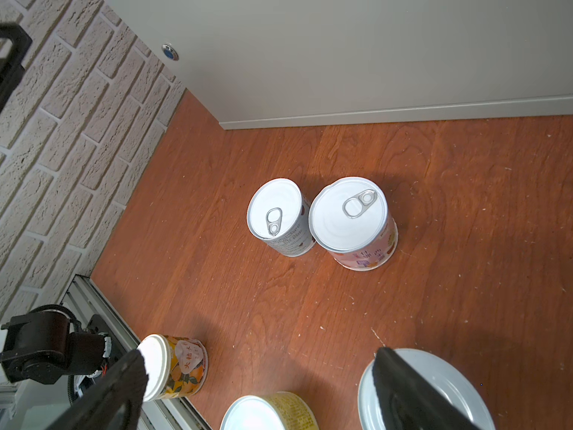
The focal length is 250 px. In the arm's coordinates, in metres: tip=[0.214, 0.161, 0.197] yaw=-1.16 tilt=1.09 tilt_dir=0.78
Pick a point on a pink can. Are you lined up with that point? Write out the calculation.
Pink can: at (354, 228)
Where the gripper would land if lowered vertically: (373, 364)
Gap right in the picture ≈ 0.018 m (measured parallel to the ground, though from here the point appears left of the landing spot)
Gap up in the picture ≈ 0.104 m
Picture right, in the arm's axes = (cos(yaw), sin(yaw)) = (cos(-1.16), sin(-1.16)) = (0.399, -0.917)
Picture up, in the arm's axes = (-sin(yaw), cos(yaw)) = (0.917, 0.399)
Move = gap right × picture right + gap up × picture up = 0.018 × (0.399, -0.917) + 0.104 × (0.917, 0.399) = (0.103, 0.025) m
Goal = tip + move = (0.214, 0.161) + (0.103, 0.025) = (0.317, 0.186) m
Distance to move = √(0.103² + 0.025²) = 0.106 m
Lined up (within 0.02 m)? 0.106 ≥ 0.02, so no
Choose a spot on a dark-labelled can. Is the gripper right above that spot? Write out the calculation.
Dark-labelled can: at (279, 208)
Where the gripper would land if lowered vertically: (373, 364)
Gap right in the picture ≈ -0.060 m
Gap up in the picture ≈ 0.151 m
Picture right, in the arm's axes = (cos(yaw), sin(yaw)) = (cos(-1.16), sin(-1.16)) = (0.399, -0.917)
Picture up, in the arm's axes = (-sin(yaw), cos(yaw)) = (0.917, 0.399)
Move = gap right × picture right + gap up × picture up = -0.060 × (0.399, -0.917) + 0.151 × (0.917, 0.399) = (0.115, 0.115) m
Goal = tip + move = (0.214, 0.161) + (0.115, 0.115) = (0.329, 0.276) m
Distance to move = √(0.115² + 0.115²) = 0.163 m
Lined up (within 0.02 m)? 0.163 ≥ 0.02, so no
